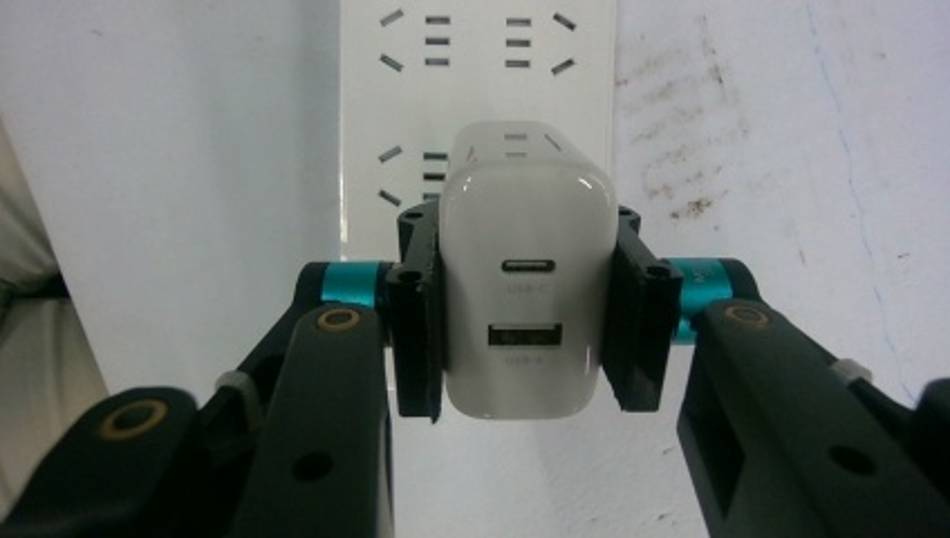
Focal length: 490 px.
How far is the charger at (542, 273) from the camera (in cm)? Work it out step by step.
True size ≈ 3.1 cm
Edges: (445, 264), (608, 280)
Apparent size = √((608 − 445)² + (280 − 264)²) = 164 px
Distance = focal length × true size ÷ apparent size = 490 × 3.1 ÷ 164 = 9.3 cm
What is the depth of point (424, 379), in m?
0.081
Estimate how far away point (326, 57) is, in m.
0.180
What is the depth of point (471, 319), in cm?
9.4
